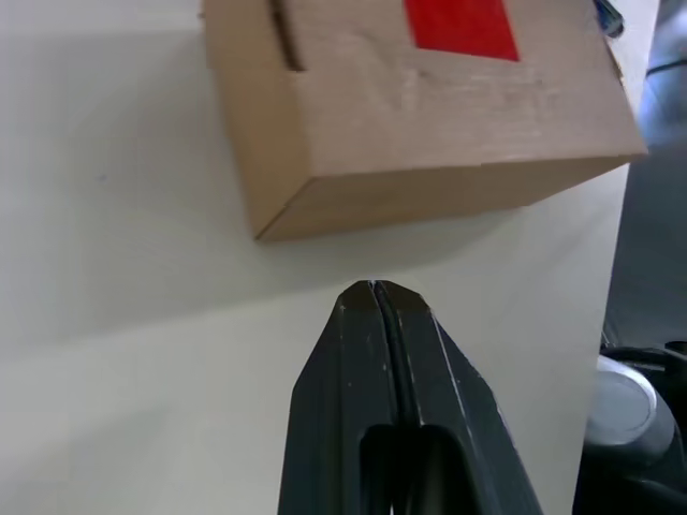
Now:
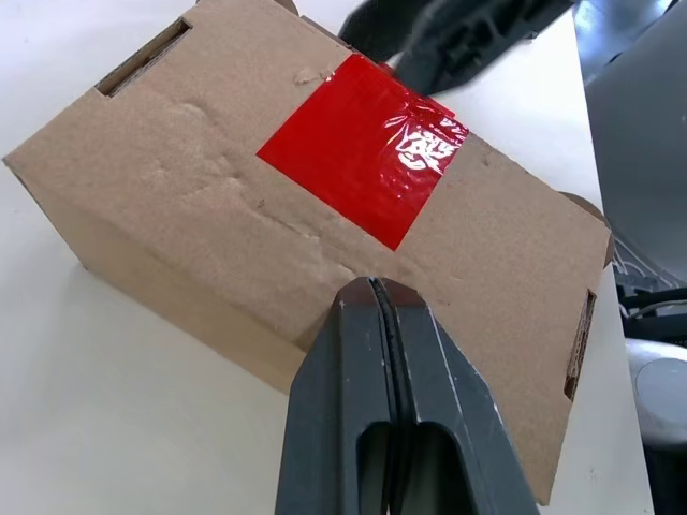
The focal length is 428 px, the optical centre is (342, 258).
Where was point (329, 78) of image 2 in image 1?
out of view
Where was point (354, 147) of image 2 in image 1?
out of view
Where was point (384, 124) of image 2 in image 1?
out of view
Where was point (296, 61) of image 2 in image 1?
out of view
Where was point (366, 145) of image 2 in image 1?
out of view
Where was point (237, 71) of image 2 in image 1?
out of view
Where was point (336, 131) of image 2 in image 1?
out of view
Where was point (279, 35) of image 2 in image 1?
out of view
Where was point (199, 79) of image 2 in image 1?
out of view
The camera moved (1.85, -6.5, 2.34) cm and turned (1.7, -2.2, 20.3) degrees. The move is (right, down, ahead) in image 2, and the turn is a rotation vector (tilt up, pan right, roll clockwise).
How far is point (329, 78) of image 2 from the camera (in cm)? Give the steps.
Match in image 1: out of view, so can't triangulate
Depth by eye ≈ 12.2 cm
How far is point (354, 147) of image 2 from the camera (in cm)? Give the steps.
Match in image 1: out of view, so can't triangulate
Depth by eye ≈ 11.5 cm
